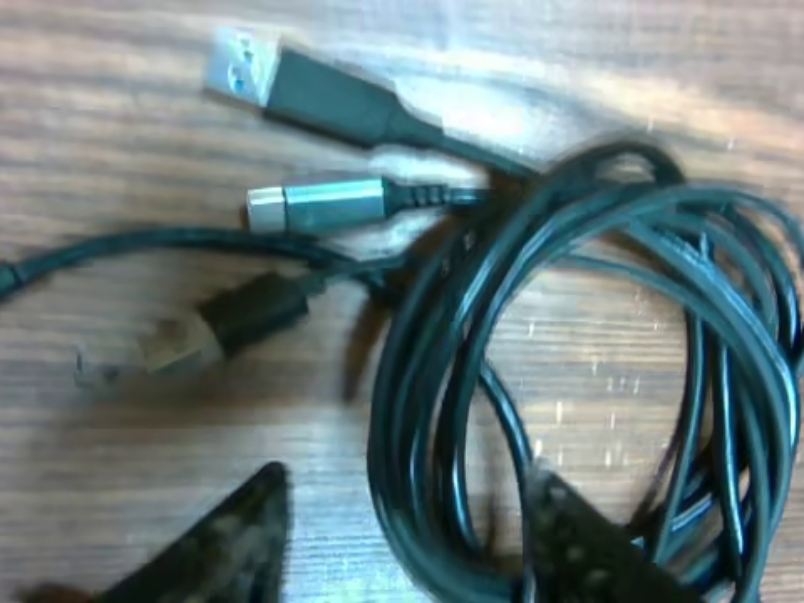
Operator: how far do I still have to push forward to be even with the silver flat plug @ column 242, row 62
Round it. Answer in a sentence.
Robot: The approach depth from the fingertips to the silver flat plug @ column 242, row 62 is about 0.05 m.
Operator: For the silver flat plug @ column 242, row 62, what's the left/right correction for the gripper? Round it. Answer in a sentence.
Robot: Measured sideways from the fingers, the position of the silver flat plug @ column 242, row 62 is 0.03 m left.
Operator: In the gripper frame, how far must I translate up or down so I'm aligned with the silver flat plug @ column 242, row 62? Round it. Answer in a sentence.
Robot: Relative to where the jaws point in the wrist view, the silver flat plug @ column 242, row 62 is 0.07 m up.
